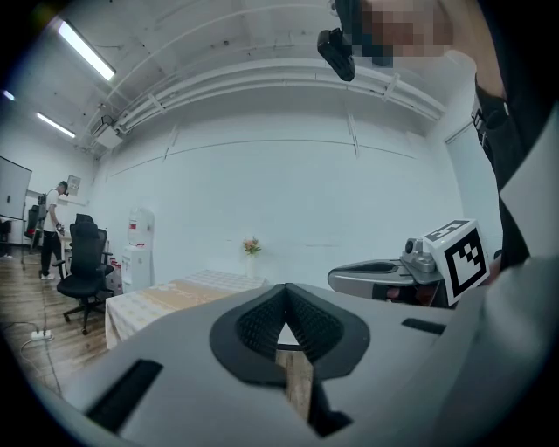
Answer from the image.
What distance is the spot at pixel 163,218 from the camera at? About 131.8 cm
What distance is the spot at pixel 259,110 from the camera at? About 143.5 cm
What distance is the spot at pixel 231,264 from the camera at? About 116.4 cm
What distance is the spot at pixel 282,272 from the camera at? About 111.9 cm
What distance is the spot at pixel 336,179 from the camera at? About 120.4 cm
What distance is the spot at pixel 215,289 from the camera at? About 74.9 cm
